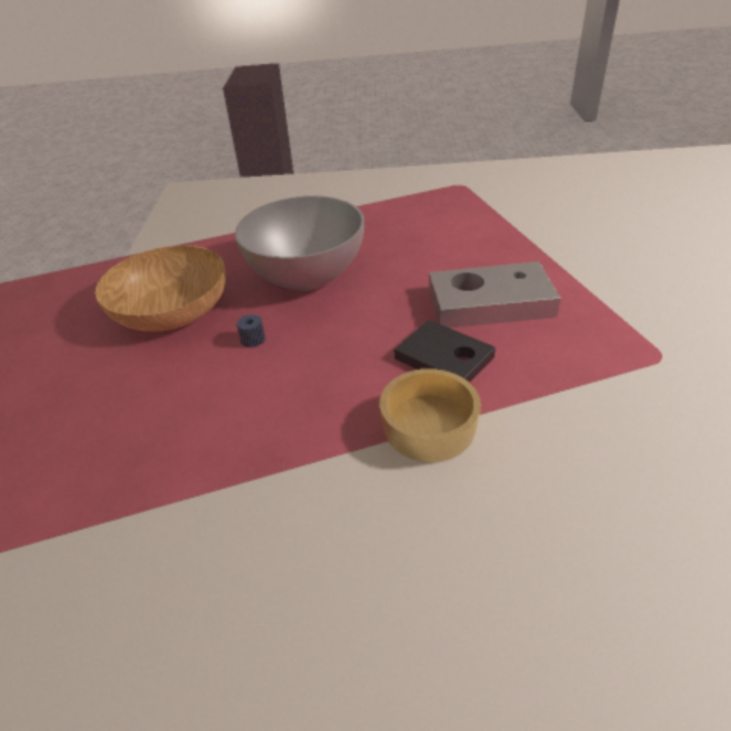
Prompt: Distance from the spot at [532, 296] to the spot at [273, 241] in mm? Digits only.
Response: 258

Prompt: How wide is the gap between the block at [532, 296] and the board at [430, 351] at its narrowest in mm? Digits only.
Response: 6

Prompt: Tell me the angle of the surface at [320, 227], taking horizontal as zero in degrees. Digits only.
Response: 59

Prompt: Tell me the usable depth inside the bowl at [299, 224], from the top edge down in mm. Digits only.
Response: 54

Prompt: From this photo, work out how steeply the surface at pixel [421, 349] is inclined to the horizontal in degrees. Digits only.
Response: 1

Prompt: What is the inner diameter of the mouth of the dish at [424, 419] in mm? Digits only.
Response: 59

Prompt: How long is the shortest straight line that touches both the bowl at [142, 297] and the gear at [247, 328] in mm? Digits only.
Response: 34

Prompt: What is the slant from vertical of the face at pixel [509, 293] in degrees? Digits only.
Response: 90

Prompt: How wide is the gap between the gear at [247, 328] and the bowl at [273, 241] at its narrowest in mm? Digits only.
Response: 42

